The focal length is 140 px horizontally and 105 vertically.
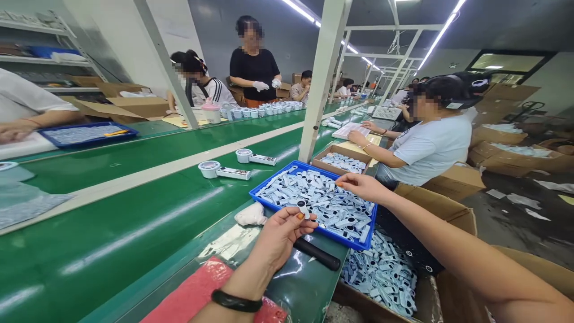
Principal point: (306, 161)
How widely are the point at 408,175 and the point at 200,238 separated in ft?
3.248

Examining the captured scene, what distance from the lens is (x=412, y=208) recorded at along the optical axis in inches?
10.36

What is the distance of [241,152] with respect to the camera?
21.72 inches

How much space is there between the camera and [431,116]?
2.142ft

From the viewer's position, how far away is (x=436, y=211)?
0.900m

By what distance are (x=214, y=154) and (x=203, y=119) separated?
0.519 metres

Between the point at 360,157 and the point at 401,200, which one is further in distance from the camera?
the point at 360,157

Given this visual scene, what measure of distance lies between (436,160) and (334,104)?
216.8cm

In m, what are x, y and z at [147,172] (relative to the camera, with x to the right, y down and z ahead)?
(-0.503, 0.048, 0.449)

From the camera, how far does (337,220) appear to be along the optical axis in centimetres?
34.3

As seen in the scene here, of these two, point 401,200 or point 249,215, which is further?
point 249,215

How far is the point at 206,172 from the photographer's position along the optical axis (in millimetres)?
473

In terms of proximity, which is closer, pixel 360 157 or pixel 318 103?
pixel 318 103

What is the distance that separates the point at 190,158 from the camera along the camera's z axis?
1.820ft

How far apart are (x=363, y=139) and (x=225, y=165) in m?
0.710

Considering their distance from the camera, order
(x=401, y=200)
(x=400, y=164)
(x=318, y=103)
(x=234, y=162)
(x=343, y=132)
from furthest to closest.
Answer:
(x=343, y=132), (x=400, y=164), (x=234, y=162), (x=318, y=103), (x=401, y=200)

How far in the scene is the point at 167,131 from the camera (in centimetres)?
77.5

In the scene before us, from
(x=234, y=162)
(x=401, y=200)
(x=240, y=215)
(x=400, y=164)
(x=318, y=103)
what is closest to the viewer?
(x=401, y=200)

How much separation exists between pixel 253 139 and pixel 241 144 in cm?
7.9

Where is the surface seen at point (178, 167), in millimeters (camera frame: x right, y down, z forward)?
(-445, 28, 494)

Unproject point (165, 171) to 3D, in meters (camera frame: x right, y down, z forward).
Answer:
(-0.467, 0.043, 0.468)

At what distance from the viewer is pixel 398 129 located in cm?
220.8

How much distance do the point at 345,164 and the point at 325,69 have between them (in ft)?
1.392
